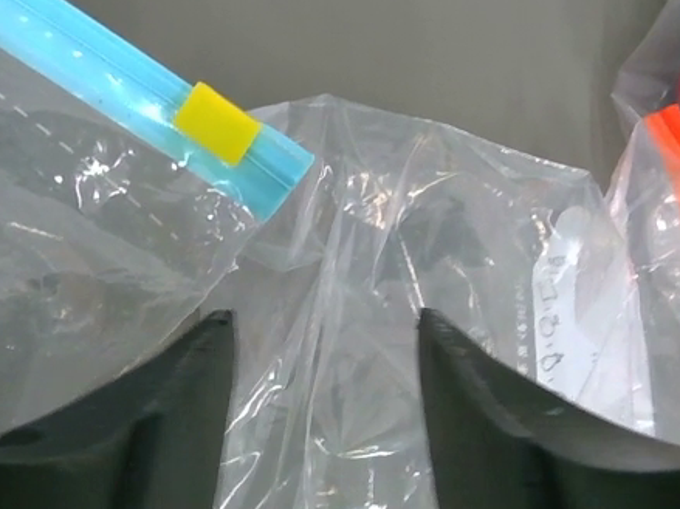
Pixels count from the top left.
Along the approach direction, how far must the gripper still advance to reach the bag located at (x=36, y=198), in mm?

54 mm

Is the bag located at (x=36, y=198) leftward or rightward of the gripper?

left

